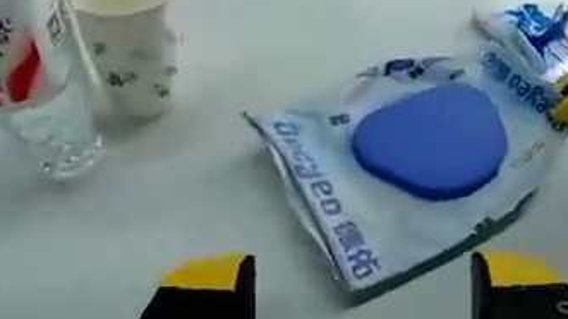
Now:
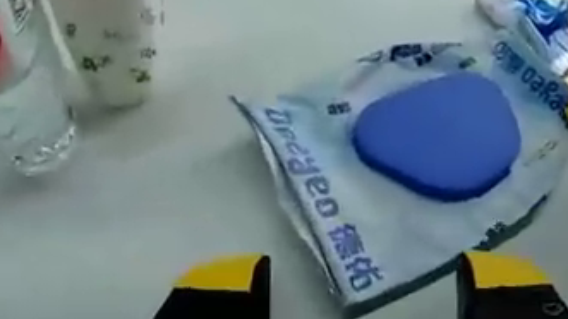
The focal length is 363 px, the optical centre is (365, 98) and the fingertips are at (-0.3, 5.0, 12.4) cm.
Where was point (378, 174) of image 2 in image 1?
[376, 177]
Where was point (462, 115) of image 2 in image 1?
[452, 122]
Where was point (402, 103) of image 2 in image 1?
[397, 113]
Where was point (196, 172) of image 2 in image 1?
[211, 178]
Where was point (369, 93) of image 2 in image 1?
[366, 105]
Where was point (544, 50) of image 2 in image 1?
[537, 61]
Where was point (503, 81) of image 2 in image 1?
[492, 90]
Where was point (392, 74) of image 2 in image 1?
[387, 87]
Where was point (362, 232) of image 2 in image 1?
[362, 228]
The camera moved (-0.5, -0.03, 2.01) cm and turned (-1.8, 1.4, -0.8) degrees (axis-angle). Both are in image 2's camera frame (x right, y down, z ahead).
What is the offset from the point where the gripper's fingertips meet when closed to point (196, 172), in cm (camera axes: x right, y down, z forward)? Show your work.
In image 1: (211, 178)
Lens distortion: too large to triangulate
Estimated depth ≈ 15.0 cm
Right of the camera ≈ -7.7 cm
Down from the camera ≈ 3.4 cm
From the fingertips = (right, down, depth) - fingertips = (-7.7, 3.4, 15.0) - (-0.3, 5.0, 12.4) = (-7.4, -1.6, 2.6) cm
Would the fingertips close on that exact spot? no
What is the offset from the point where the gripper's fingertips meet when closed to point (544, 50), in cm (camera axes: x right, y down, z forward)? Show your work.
In image 1: (537, 61)
Lens distortion: too large to triangulate
Estimated depth ≈ 26.9 cm
Right of the camera ≈ 14.7 cm
Down from the camera ≈ -3.9 cm
From the fingertips = (right, down, depth) - fingertips = (14.7, -3.9, 26.9) - (-0.3, 5.0, 12.4) = (15.0, -8.9, 14.5) cm
Would the fingertips close on that exact spot? no
